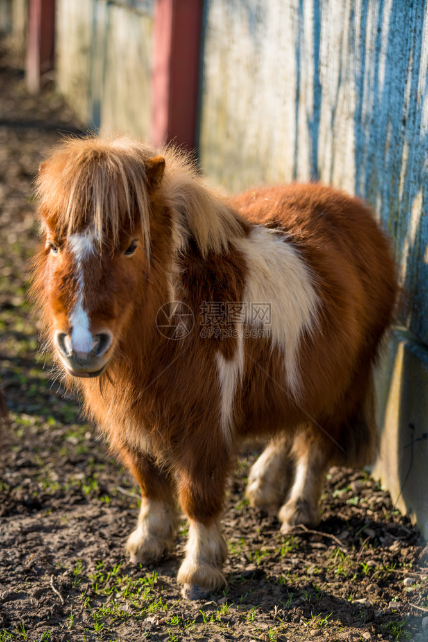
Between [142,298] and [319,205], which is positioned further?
[319,205]

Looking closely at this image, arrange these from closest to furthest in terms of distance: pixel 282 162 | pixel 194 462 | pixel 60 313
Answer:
1. pixel 60 313
2. pixel 194 462
3. pixel 282 162

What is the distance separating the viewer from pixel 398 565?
6109 mm

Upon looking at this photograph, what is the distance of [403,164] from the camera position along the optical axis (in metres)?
6.61

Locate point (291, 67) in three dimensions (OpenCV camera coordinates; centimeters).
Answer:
(58, -191, 954)

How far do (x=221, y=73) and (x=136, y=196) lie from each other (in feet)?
27.3

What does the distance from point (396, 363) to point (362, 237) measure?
0.88 m

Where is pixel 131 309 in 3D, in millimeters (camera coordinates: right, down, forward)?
(-316, -43, 4824)

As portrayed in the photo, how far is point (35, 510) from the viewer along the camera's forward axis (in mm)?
6918

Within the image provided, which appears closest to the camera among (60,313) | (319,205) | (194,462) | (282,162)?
(60,313)

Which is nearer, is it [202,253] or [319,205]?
[202,253]

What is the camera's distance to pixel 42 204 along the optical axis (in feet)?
16.1

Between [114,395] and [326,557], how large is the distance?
1.62 meters

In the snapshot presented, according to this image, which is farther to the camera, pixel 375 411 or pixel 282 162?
pixel 282 162

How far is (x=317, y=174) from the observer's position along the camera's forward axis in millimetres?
8898

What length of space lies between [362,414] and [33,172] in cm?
1016

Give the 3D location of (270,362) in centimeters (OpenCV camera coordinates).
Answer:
(25, 18, 563)

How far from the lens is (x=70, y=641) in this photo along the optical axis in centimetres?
514

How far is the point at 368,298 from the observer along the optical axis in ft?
21.0

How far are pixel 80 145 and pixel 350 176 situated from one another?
10.8 feet

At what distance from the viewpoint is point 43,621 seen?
17.5 ft

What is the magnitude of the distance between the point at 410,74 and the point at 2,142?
44.3 ft

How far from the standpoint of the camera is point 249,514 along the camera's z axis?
7.14m
